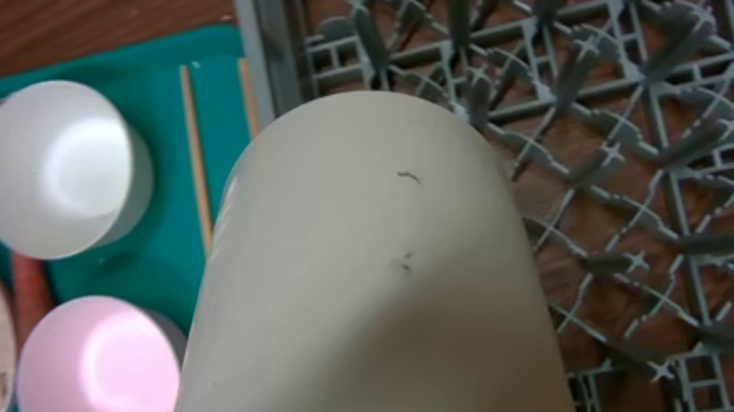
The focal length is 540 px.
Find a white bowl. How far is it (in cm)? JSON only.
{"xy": [65, 162], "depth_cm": 38.7}
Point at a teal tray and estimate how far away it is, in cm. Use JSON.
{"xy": [141, 270], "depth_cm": 39.3}
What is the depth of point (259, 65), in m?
0.28
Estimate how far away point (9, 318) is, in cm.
39.4
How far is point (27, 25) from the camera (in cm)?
42.1
